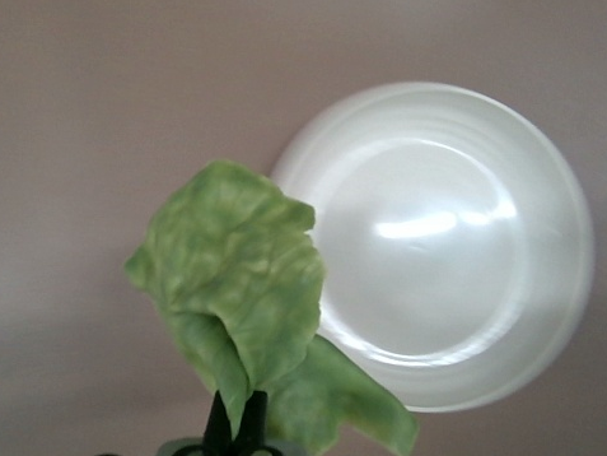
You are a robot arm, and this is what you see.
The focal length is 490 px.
How far is the point at (x=577, y=353) from me, looking through this camera?
32.4 cm from the camera.
How far is the point at (x=160, y=112) from me, looking through this camera?
31.6 cm from the camera.
How far is the point at (x=470, y=83) from me, looking through this camera?
33.4 cm from the camera.
How far is the point at (x=61, y=3) from me, looking through this camera?
31.5 cm from the camera.
How far is the point at (x=82, y=241) from me, looking through this camera?
30.5 cm from the camera.
How far is the point at (x=172, y=405) from me, looking through this camera?
30.1 cm from the camera.
